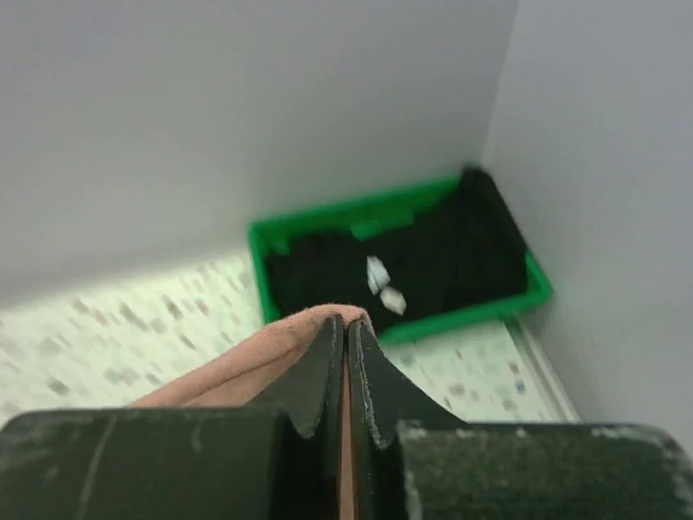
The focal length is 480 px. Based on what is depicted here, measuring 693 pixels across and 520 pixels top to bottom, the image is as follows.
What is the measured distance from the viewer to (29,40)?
1.546 ft

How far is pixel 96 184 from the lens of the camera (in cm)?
61.4

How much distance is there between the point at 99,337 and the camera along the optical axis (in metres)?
0.670

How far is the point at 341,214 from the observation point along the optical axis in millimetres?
732

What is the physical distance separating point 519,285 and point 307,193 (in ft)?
1.089

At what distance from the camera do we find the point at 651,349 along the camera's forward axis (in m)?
0.465

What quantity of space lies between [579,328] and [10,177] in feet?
2.367

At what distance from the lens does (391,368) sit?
3.98 inches

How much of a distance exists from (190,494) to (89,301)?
0.778m

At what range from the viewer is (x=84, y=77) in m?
0.511

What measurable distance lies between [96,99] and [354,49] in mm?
297

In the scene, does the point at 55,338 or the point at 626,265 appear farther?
the point at 55,338

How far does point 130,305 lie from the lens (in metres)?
0.701

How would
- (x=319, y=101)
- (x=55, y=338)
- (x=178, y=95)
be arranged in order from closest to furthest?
(x=178, y=95) < (x=319, y=101) < (x=55, y=338)

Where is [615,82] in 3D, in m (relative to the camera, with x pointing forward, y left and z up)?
(0.448, -0.256, 0.169)

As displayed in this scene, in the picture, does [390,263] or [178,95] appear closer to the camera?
[178,95]

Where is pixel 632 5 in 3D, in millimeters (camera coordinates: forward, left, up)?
(413, -249, 222)

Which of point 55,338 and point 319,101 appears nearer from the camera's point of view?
point 319,101

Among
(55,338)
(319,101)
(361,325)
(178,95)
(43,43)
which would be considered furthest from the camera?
(55,338)

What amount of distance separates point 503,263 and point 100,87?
550 mm

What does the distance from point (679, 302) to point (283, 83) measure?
1.565 ft

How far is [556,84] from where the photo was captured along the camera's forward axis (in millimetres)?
536

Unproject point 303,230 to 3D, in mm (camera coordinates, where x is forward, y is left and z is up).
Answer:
(727, 65, 45)
